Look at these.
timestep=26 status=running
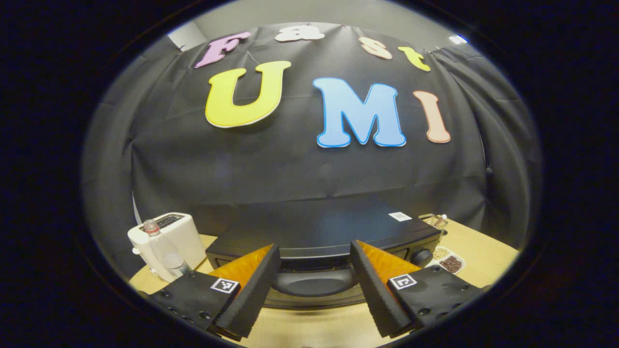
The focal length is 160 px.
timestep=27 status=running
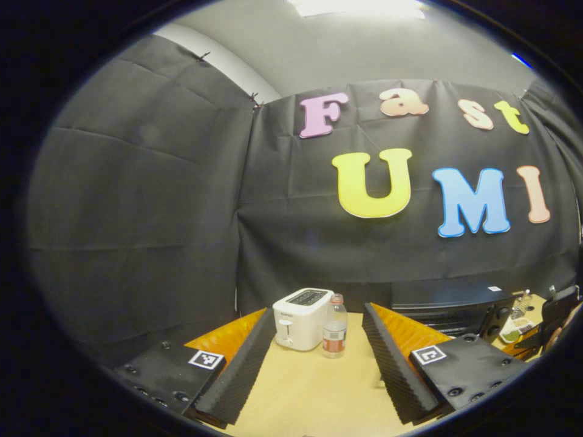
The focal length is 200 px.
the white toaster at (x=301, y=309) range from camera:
0.46 meters
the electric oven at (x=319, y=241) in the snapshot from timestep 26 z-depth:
0.19 meters
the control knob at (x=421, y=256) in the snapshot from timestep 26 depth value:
0.15 meters
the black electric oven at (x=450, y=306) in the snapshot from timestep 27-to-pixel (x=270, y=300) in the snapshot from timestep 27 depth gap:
0.63 meters
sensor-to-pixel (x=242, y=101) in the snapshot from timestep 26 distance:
0.47 meters
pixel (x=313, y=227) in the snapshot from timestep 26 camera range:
0.23 meters
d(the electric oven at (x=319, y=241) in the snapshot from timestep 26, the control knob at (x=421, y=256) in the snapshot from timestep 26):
0.16 meters
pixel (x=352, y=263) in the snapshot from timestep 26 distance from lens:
0.13 meters
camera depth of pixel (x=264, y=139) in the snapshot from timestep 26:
0.48 meters
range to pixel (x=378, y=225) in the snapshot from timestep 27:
0.72 meters
